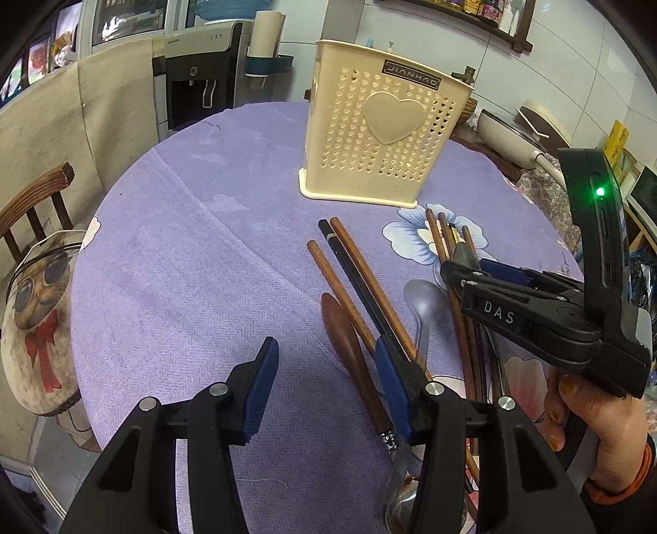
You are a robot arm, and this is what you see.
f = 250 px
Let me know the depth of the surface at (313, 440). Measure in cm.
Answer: Roughly 11.2cm
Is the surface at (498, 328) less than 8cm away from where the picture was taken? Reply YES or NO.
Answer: NO
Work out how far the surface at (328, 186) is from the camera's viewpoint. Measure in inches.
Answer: Roughly 9.3in
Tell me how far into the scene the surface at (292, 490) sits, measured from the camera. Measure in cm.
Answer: Roughly 9.2cm
